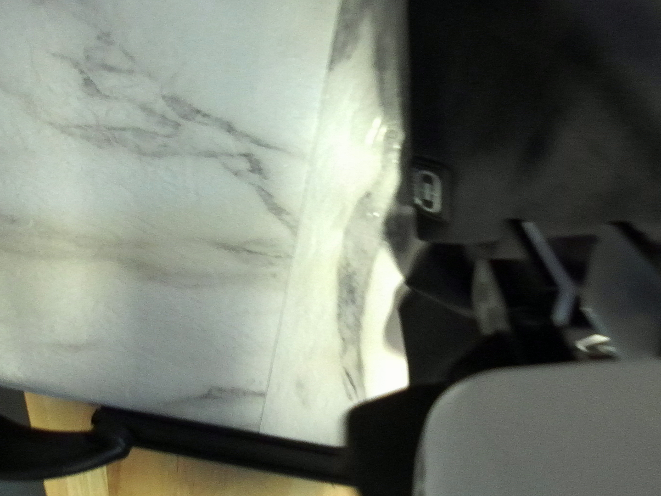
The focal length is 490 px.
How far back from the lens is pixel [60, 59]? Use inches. 7.7
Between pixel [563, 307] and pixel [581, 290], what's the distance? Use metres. 0.044
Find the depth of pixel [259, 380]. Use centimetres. 28.8
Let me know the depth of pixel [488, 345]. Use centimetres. 10.9
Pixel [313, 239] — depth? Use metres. 0.231
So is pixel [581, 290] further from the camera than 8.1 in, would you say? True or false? False
